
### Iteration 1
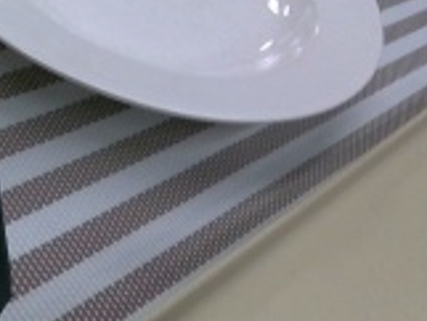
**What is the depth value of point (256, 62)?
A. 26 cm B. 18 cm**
A

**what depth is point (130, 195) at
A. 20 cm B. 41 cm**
A

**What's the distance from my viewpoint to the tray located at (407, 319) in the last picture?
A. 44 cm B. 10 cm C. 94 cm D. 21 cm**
D


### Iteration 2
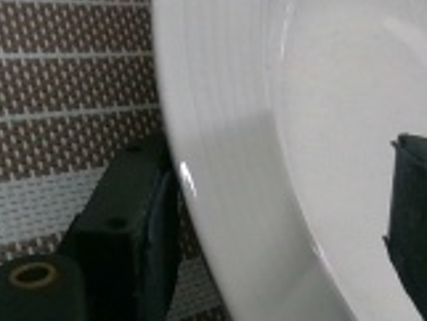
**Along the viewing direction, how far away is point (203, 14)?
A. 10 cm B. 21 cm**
A

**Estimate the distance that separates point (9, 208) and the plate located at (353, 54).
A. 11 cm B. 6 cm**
A

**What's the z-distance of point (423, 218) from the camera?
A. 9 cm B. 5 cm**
A

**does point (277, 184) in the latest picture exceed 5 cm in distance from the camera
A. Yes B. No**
A

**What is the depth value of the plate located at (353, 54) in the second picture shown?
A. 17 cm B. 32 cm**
A

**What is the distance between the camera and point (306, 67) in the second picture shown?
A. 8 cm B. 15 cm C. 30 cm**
B

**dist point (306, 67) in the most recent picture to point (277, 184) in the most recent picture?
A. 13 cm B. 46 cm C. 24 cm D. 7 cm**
D

